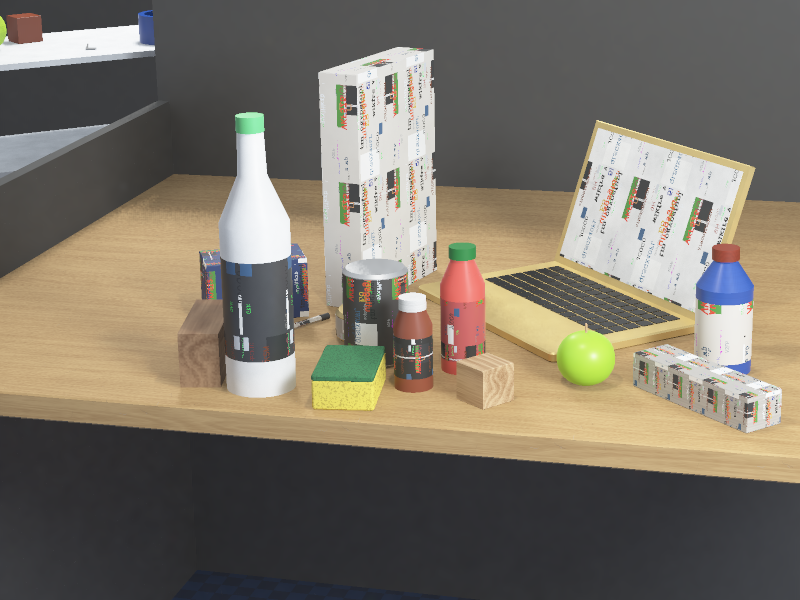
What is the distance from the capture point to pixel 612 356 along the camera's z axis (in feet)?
6.38

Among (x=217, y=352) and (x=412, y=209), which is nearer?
(x=217, y=352)

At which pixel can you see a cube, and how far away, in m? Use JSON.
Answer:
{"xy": [485, 380], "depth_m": 1.892}

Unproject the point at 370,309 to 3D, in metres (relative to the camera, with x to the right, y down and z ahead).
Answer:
(-0.033, 0.011, 2.004)

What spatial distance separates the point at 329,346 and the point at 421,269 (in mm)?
396

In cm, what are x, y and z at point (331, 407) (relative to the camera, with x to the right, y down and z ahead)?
(-7.2, 11.3, 190.6)

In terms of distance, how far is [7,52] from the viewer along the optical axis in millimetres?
3042

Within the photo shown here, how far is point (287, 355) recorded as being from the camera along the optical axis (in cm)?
195.2

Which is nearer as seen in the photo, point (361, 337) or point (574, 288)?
point (361, 337)

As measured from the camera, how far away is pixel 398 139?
2.26 metres

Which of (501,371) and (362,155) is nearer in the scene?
(501,371)

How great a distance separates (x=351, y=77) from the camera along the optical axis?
7.057ft

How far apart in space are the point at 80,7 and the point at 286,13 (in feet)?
8.16

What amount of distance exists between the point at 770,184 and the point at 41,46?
125.8cm

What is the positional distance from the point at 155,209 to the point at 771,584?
1.14 metres

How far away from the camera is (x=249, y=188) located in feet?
6.23

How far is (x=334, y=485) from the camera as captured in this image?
3.05 meters

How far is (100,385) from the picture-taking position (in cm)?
199.6
